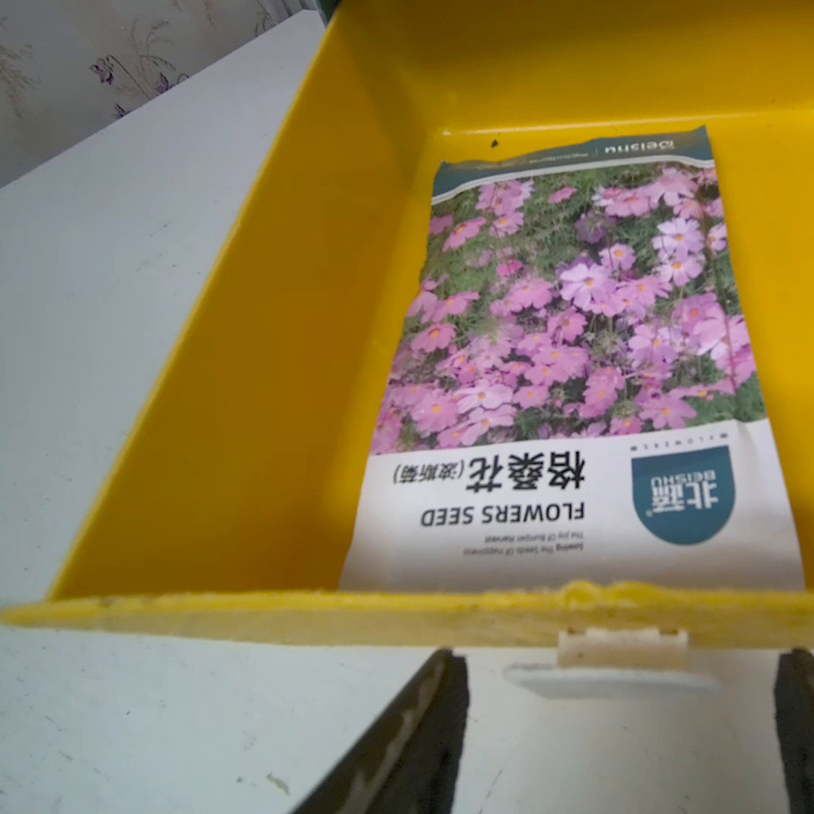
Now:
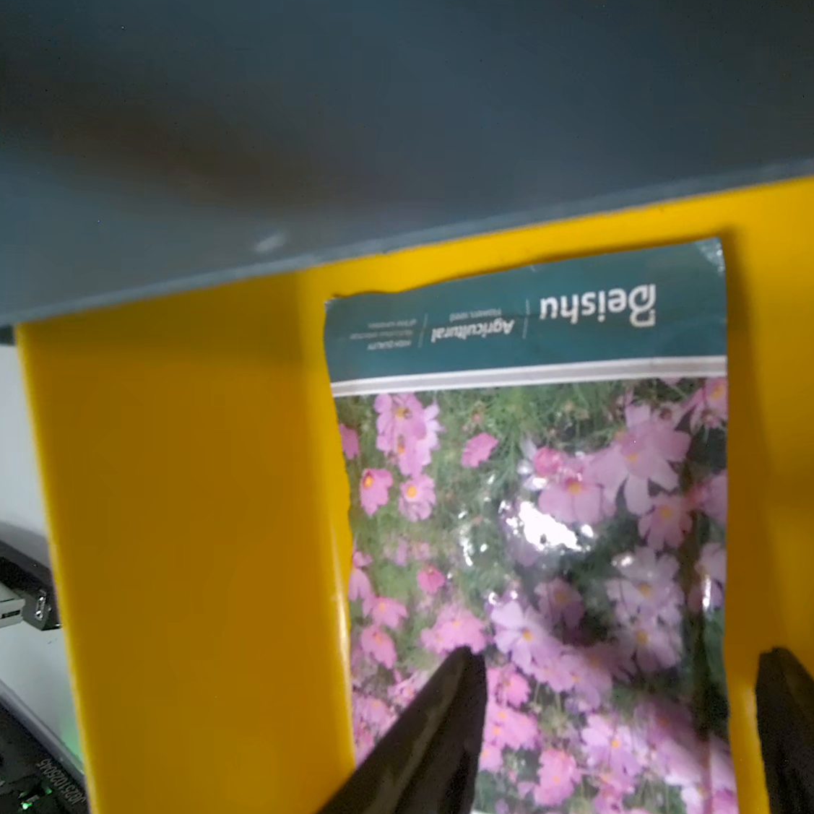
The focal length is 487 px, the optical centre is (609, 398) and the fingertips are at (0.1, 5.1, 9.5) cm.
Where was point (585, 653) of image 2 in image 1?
[635, 284]
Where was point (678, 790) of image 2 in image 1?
[709, 353]
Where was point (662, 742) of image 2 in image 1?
[694, 327]
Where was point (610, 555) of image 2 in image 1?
[655, 224]
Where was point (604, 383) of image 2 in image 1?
[648, 163]
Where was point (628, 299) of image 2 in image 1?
[657, 144]
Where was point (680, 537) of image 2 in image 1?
[699, 216]
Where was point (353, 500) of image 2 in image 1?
[433, 254]
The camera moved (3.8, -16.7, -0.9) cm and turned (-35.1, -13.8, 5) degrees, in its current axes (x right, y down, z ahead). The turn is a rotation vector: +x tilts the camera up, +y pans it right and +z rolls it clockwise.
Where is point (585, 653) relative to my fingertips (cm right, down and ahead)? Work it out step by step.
In image 1: (635, 284)
Lens distortion: small
Without the rotation = (635, 284) rotated by (35.1, 13.8, -5) degrees = (770, -182)
Disparity in y = -182 - 653 = -835 px
Pixels from centre = -182 - 398 = -580 px
Depth = (focal length * move down - pixels from centre * move ahead) / disparity = (487 * (-16.7) - (-580) * (-0.9)) / (-835) = (-8132.9 - 522) / (-835) = -8654.9 / (-835) = 10.4 cm
Right of the camera ~ -0.5 cm
Down from the camera ~ 5.1 cm
From the fingertips = (right, down, depth) - fingertips = (-0.5, 5.1, 10.4) - (0.1, 5.1, 9.5) = (-0.6, 0.0, 0.9) cm
Between the fingers? maybe
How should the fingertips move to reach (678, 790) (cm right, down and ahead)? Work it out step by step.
In image 1: (709, 353)
Lens distortion: small
Without the rotation = (709, 353) rotated by (35.1, 13.8, -5) degrees = (880, -66)
Disparity in y = -66 - 790 = -856 px
Pixels from centre = -66 - 398 = -464 px
Depth = (focal length * move down - pixels from centre * move ahead) / disparity = (487 * (-16.7) - (-464) * (-0.9)) / (-856) = (-8132.9 - 417.6) / (-856) = -8550.5 / (-856) = 10.0 cm
Right of the camera ~ 1.4 cm
Down from the camera ~ 7.5 cm
From the fingertips = (right, down, depth) - fingertips = (1.4, 7.5, 10.0) - (0.1, 5.1, 9.5) = (1.3, 2.4, 0.5) cm
Between the fingers? no
